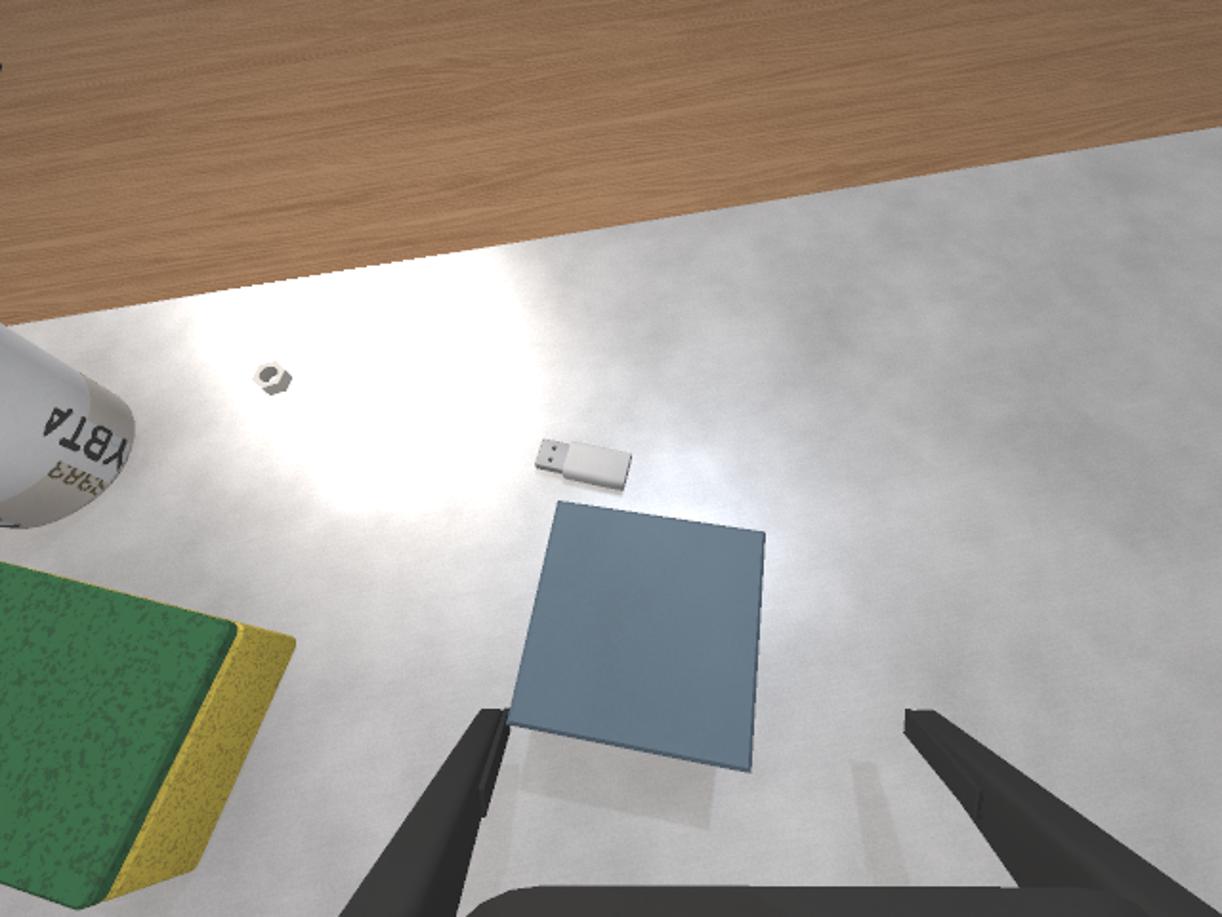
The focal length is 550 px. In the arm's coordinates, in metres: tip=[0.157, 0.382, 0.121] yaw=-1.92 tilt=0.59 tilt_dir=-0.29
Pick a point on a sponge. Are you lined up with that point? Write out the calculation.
Sponge: pixel (119, 732)
Where the gripper would land: (691, 719)
Error right in the picture ≈ -0.162 m
Error up in the picture ≈ -0.004 m
Picture right, in the arm's axes = (cos(yaw), sin(yaw)) = (cos(-1.92), sin(-1.92)) = (-0.342, -0.940)
Picture up, in the arm's axes = (-sin(yaw), cos(yaw)) = (0.940, -0.342)
Move = error right × picture right + error up × picture up = -0.162 × (-0.342, -0.940) + (-0.004) × (0.940, -0.342) = (0.052, 0.154) m
Goal = tip + move = (0.157, 0.382) + (0.052, 0.154) = (0.209, 0.536) m
Length of the move = √(0.052² + 0.154²) = 0.163 m
Lined up (within 0.02 m)? 0.163 ≥ 0.02, so no
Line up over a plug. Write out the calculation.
Plug: pixel (585, 463)
Where the gripper would land: (691, 719)
Error right in the picture ≈ -0.037 m
Error up in the picture ≈ 0.091 m
Picture right, in the arm's axes = (cos(yaw), sin(yaw)) = (cos(-1.92), sin(-1.92)) = (-0.342, -0.940)
Picture up, in the arm's axes = (-sin(yaw), cos(yaw)) = (0.940, -0.342)
Move = error right × picture right + error up × picture up = -0.037 × (-0.342, -0.940) + 0.091 × (0.940, -0.342) = (0.098, 0.004) m
Goal = tip + move = (0.157, 0.382) + (0.098, 0.004) = (0.255, 0.386) m
Length of the move = √(0.098² + 0.004²) = 0.098 m
Lined up before moving (within 0.02 m)? 0.098 ≥ 0.02, so no
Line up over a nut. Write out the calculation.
Nut: pixel (268, 373)
Where the gripper would land: (691, 719)
Error right in the picture ≈ -0.182 m
Error up in the picture ≈ 0.140 m
Picture right, in the arm's axes = (cos(yaw), sin(yaw)) = (cos(-1.92), sin(-1.92)) = (-0.342, -0.940)
Picture up, in the arm's axes = (-sin(yaw), cos(yaw)) = (0.940, -0.342)
Move = error right × picture right + error up × picture up = -0.182 × (-0.342, -0.940) + 0.140 × (0.940, -0.342) = (0.194, 0.123) m
Goal = tip + move = (0.157, 0.382) + (0.194, 0.123) = (0.351, 0.505) m
Length of the move = √(0.194² + 0.123²) = 0.230 m
Lined up before moving (within 0.02 m)? 0.230 ≥ 0.02, so no
